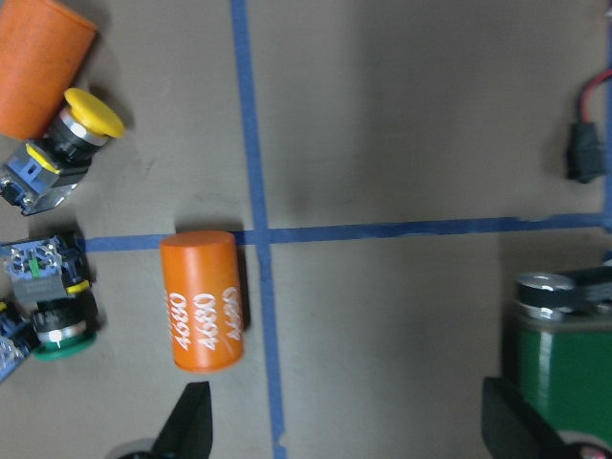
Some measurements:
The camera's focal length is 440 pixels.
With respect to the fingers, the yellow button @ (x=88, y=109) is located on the left.
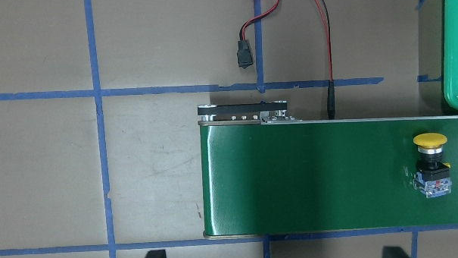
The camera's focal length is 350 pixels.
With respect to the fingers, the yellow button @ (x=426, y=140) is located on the right.
